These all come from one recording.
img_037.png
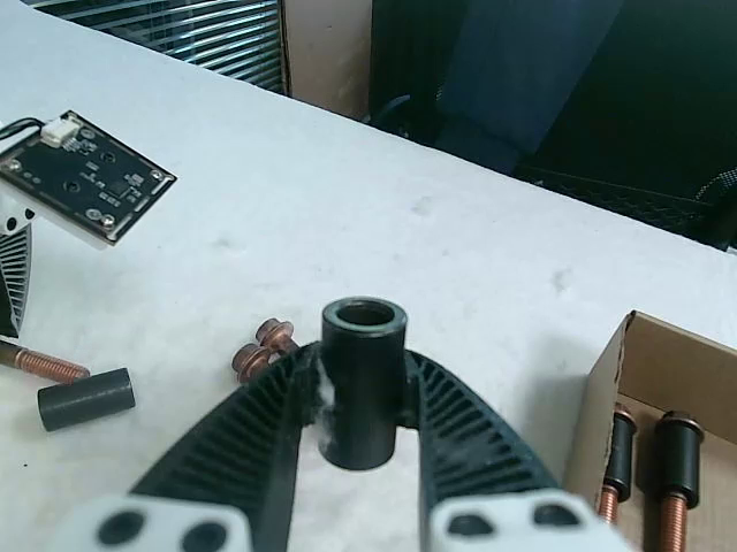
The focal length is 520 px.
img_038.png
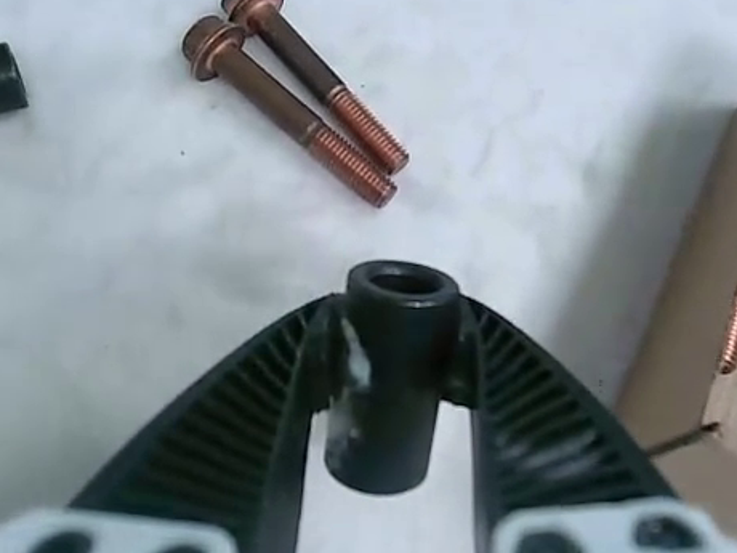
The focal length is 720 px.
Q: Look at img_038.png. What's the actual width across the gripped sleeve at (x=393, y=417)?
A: 1.9 centimeters.
